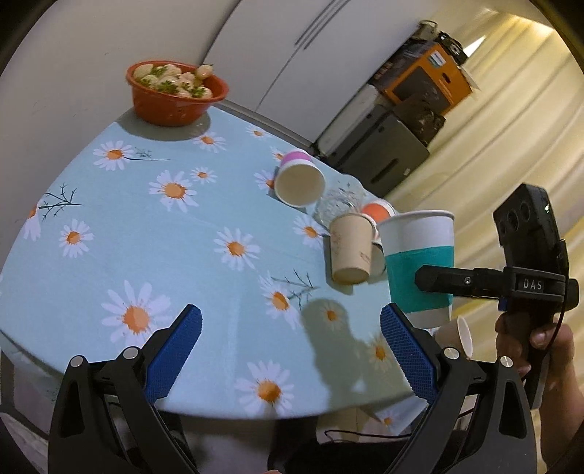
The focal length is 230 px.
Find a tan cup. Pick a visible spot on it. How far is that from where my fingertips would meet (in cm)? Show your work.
Where the fingertips would meet: pixel (292, 302), depth ~ 13.1 cm
Tan cup: pixel (351, 231), depth ~ 30.6 cm
Forward = object depth - fingertip depth = 30.6 - 13.1 = 17.5 cm
Right of the fingertips ~ 8.1 cm
Down from the fingertips ~ -5.2 cm
Total distance = sqrt(forward**2 + right**2 + down**2) = sqrt(17.5**2 + 8.1**2 + (-5.2)**2) = 20.0 cm
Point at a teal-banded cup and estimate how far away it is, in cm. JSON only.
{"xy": [416, 239], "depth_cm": 15.2}
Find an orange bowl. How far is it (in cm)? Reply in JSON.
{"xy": [163, 109], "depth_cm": 24.2}
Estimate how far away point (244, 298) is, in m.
0.220
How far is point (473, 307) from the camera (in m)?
0.727
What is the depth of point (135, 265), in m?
0.169
